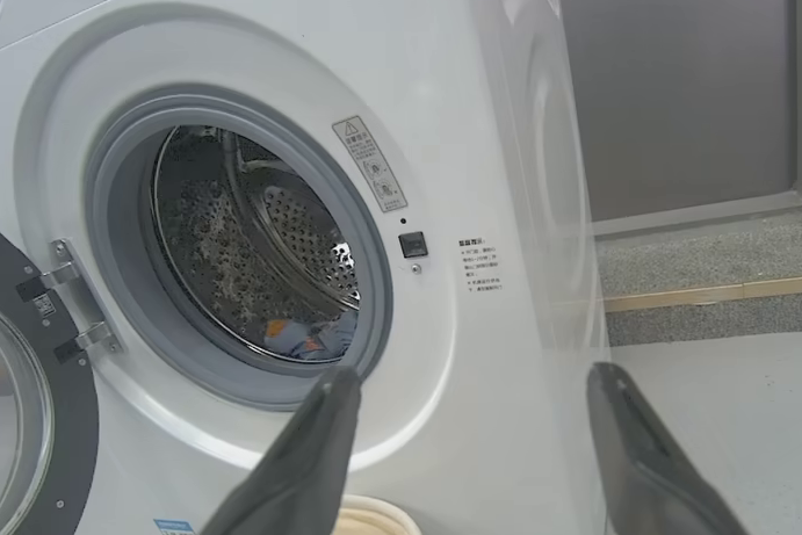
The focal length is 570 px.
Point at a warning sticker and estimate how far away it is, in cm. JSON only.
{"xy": [352, 130], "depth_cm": 47.5}
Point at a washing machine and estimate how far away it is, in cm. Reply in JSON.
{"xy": [232, 76], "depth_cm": 48.4}
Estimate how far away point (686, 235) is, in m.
1.303
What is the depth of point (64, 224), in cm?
61.0
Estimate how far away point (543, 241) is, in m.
0.539
